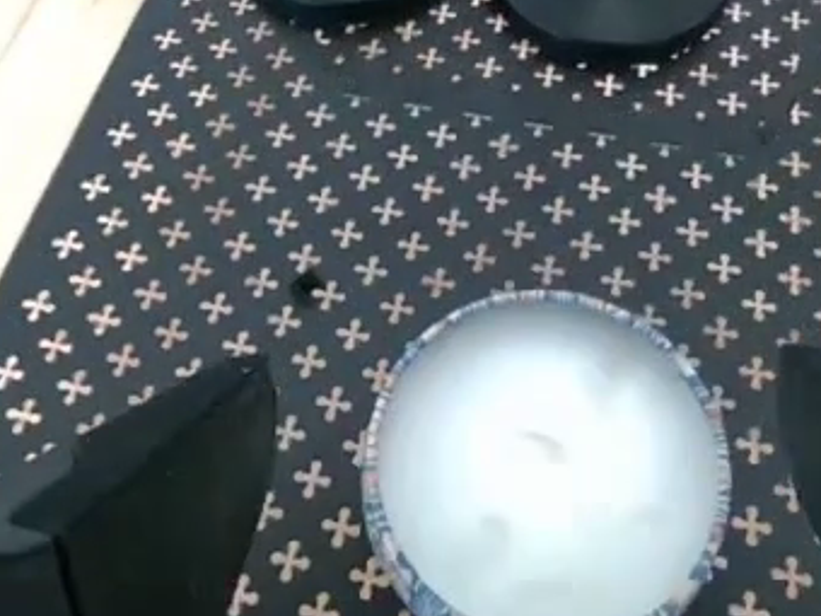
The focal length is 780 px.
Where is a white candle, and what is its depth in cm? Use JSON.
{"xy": [539, 472], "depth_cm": 13.4}
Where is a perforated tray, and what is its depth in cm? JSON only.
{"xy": [167, 170], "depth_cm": 19.3}
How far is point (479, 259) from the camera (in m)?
0.183
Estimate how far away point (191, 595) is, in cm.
7.9
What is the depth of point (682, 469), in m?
0.134
